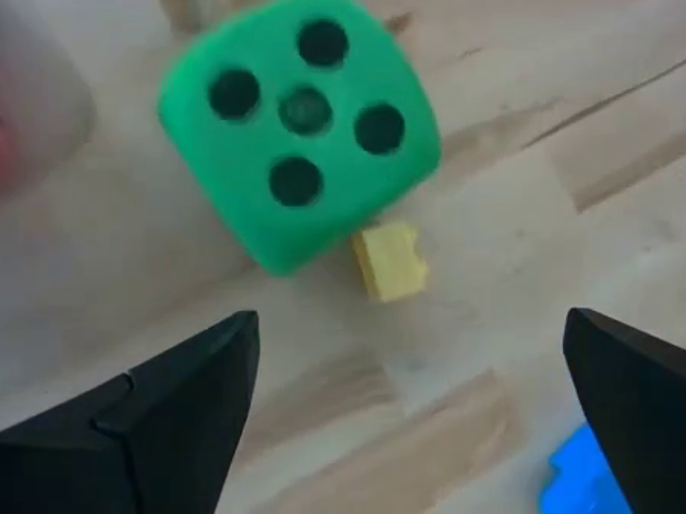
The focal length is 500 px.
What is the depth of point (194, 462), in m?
0.076
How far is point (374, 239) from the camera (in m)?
0.208
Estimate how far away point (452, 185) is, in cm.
24.8
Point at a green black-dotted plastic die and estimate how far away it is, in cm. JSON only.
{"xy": [299, 126], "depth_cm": 15.8}
